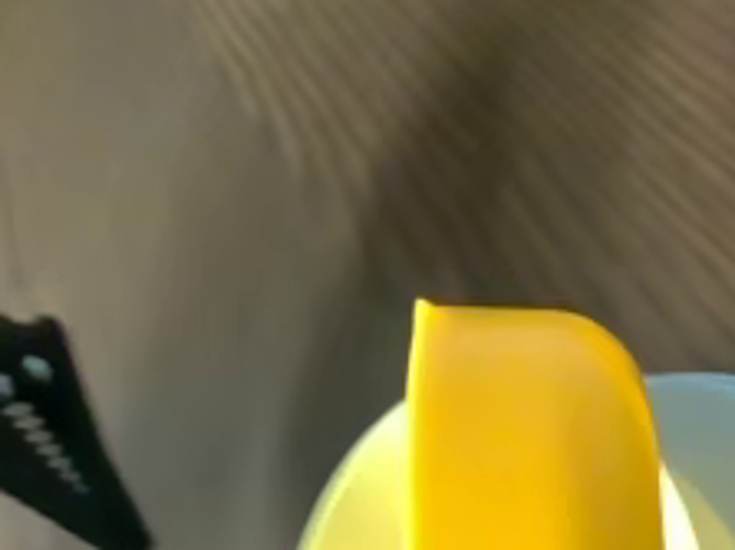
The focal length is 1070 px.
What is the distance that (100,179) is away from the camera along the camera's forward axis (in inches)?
25.43

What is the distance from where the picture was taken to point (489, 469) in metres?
0.12

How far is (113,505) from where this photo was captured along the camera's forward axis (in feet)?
1.00

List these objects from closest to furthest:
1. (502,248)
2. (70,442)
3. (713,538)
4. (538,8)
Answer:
(713,538)
(70,442)
(502,248)
(538,8)

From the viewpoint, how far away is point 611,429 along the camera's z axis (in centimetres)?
12.9

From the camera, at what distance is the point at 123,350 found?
21.78 inches

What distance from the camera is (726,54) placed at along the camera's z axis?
1.092ft

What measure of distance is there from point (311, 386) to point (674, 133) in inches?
6.87

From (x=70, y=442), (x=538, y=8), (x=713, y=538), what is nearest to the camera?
(x=713, y=538)

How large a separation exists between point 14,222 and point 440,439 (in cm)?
65.0

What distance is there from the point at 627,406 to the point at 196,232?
427 mm

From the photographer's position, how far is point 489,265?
1.240 ft

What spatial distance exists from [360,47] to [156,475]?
0.22 metres

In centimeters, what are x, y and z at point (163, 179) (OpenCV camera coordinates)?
(-11.0, -5.1, 58.4)

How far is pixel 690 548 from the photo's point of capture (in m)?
0.20

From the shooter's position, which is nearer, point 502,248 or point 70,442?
point 70,442

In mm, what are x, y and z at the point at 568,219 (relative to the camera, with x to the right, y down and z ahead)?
(67, -18, 358)

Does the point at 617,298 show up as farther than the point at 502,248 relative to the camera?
No

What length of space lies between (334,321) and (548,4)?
14.7cm

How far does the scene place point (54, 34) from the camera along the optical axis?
785 mm

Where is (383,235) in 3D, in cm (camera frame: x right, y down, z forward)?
(0.7, -1.5, 42.8)

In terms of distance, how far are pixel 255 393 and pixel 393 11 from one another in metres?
0.18
